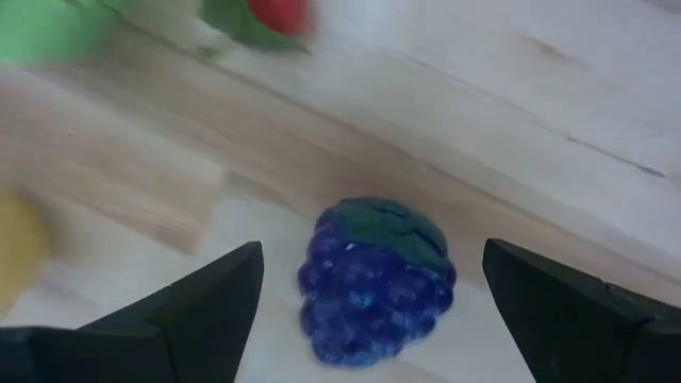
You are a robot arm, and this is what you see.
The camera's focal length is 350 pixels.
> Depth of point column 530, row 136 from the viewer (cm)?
Approx. 12.2 cm.
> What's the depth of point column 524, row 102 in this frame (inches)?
Approx. 4.7 in.
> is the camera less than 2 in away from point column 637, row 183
No.
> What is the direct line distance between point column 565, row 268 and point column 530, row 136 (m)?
Approx. 0.056 m.
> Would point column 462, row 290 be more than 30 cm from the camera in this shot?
No.
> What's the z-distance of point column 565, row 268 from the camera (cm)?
Approx. 8.2 cm.
